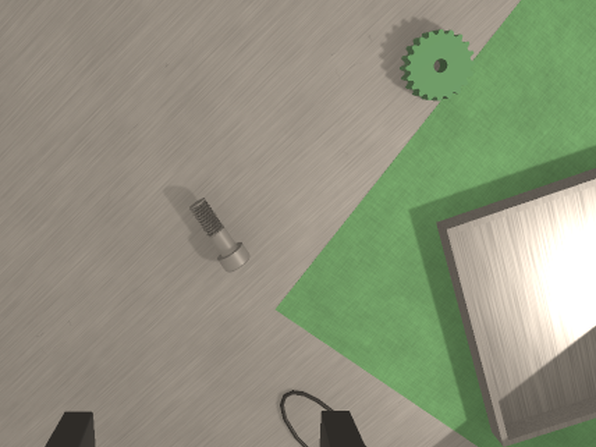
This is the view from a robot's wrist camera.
The sideways and vertical offset from the gripper's axis to the gear is 17.6 cm to the right and 11.8 cm up.
The Euclidean distance from the gripper fingertips to the tray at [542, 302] is 42.8 cm.
The bolt sits 28.4 cm from the gripper's fingertips.
To be level with the gear, the gripper must still advance 29.5 cm.
With the gripper as reference, the surface at [451, 261] sits to the right.
